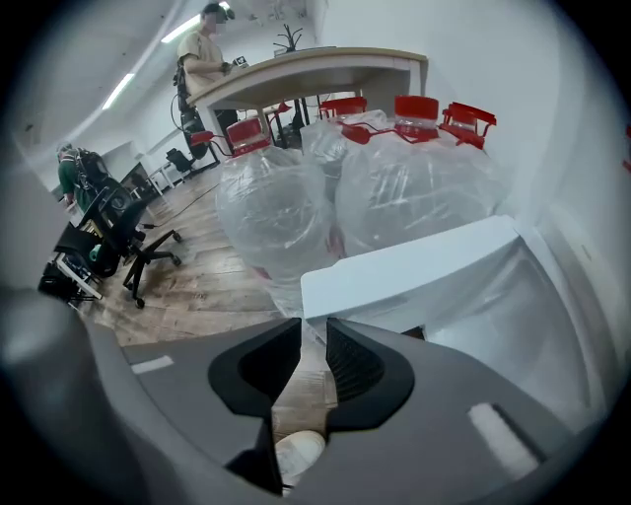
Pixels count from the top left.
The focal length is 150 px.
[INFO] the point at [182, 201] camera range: 173.8 cm
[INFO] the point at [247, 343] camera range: 6.3 cm
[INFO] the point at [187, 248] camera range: 87.0 cm
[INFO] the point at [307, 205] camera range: 24.4 cm
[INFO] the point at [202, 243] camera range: 86.8 cm
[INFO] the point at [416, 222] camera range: 16.6 cm
